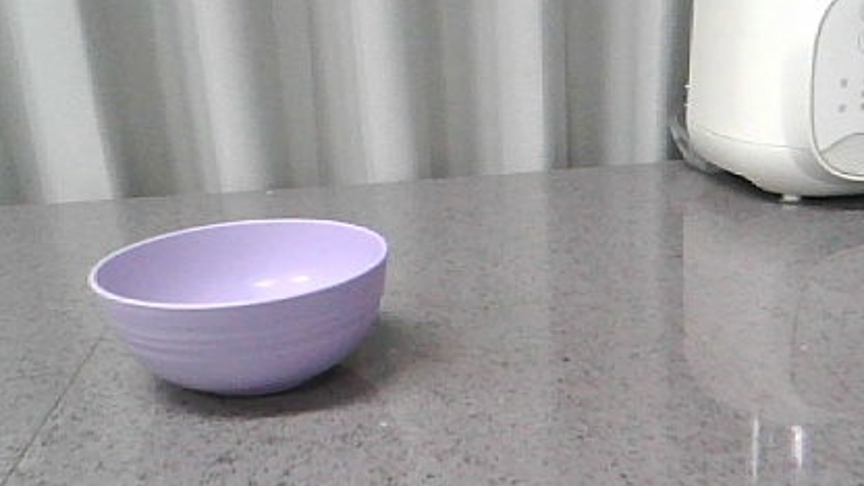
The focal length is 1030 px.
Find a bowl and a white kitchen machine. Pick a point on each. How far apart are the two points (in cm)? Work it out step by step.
Bowl: pixel (252, 306), depth ≈ 42.0 cm
White kitchen machine: pixel (856, 65), depth ≈ 67.4 cm
Gap across the image ≈ 37.6 cm
Depth gap = 67.4 - 42.0 = 25.4 cm
Total distance = sqrt(gap across the image^2 + depth gap^2) = sqrt(37.6^2 + 25.4^2) = 45.4 cm
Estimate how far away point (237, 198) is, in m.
0.847
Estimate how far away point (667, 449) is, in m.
0.411
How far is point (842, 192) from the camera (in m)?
0.729
